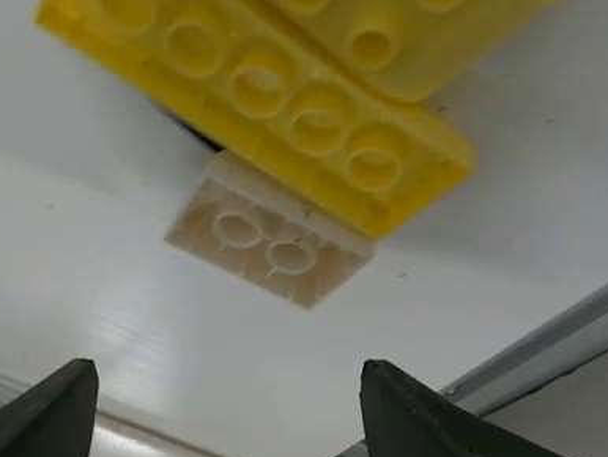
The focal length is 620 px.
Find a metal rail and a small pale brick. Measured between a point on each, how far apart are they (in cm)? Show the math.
Metal rail: at (605, 323), depth ≈ 20.8 cm
Small pale brick: at (266, 232), depth ≈ 15.8 cm
Difference across the image ≈ 12.0 cm
Depth difference = 20.8 − 15.8 = 5.0 cm
Distance = √(difference across the image² + depth difference²) = √(12.0² + 5.0²) = 13.0 cm
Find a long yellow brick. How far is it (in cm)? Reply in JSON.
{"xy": [251, 79], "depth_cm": 13.1}
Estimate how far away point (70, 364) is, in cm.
13.9
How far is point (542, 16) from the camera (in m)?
0.123
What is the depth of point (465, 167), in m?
0.133
